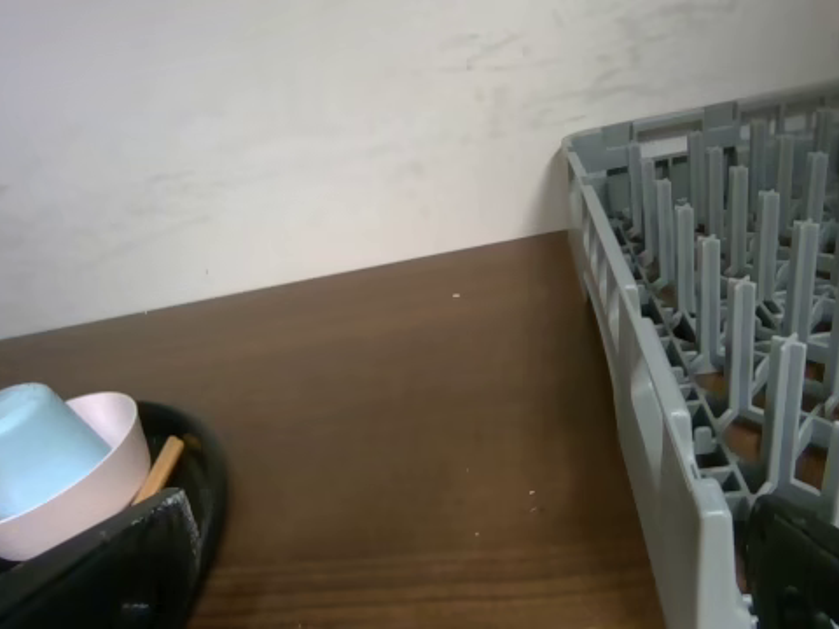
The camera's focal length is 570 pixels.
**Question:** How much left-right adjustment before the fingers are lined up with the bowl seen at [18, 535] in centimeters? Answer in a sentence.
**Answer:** Measured sideways from the fingers, the position of the bowl seen at [18, 535] is 24.9 centimeters left.

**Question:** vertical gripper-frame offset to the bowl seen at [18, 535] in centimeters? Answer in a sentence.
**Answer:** According to the wrist camera, the bowl seen at [18, 535] sits relative to the claw's center line at 17.3 centimeters down.

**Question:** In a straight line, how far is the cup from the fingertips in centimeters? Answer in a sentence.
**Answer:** Distance from the claw tips to the cup is estimated at 33.9 centimeters.

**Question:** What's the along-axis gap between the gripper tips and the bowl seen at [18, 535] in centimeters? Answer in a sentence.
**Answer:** The bowl seen at [18, 535] lies ahead of the gripper tips, along the gripper axis, by 16.0 centimeters.

